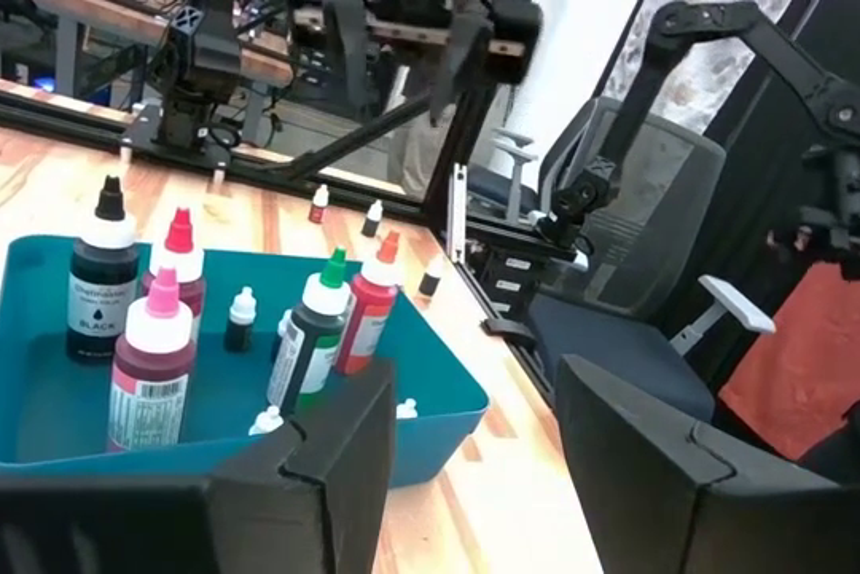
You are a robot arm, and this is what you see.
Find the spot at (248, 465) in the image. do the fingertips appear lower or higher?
The fingertips are higher in the image.
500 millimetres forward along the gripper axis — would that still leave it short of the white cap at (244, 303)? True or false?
False
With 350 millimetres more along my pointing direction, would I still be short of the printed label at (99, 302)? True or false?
False
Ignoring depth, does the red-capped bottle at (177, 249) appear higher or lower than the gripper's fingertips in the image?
In the image, the red-capped bottle at (177, 249) appears higher than the gripper's fingertips.
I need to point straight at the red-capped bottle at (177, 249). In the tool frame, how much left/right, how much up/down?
Move 154 millimetres left and 20 millimetres down.
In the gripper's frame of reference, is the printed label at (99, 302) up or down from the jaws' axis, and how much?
Move 56 millimetres down.
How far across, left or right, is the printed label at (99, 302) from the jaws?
It comes to 213 millimetres left.
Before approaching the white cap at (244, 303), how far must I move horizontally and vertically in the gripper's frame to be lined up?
Move 151 millimetres left and 82 millimetres down.
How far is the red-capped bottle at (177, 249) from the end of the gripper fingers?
I'd put it at 238 millimetres.
